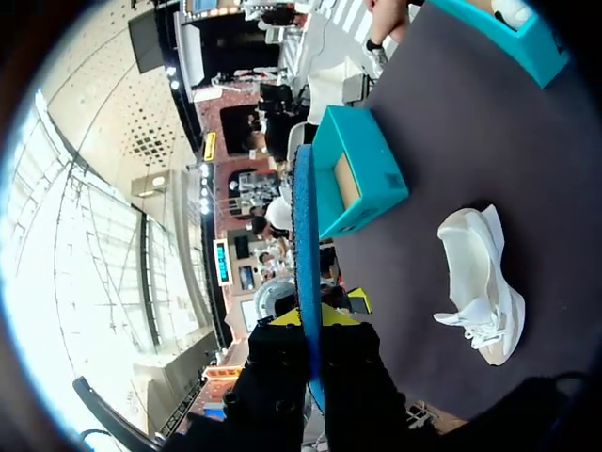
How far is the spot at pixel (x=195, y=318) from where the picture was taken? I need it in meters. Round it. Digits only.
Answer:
5.75
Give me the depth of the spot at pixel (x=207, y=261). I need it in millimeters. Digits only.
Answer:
6464
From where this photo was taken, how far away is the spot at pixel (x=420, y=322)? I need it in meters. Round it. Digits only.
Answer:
0.44
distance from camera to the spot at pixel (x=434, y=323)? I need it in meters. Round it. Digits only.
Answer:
0.39
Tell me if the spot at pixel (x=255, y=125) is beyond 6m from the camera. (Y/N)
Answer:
N
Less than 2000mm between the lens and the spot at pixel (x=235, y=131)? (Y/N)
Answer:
N
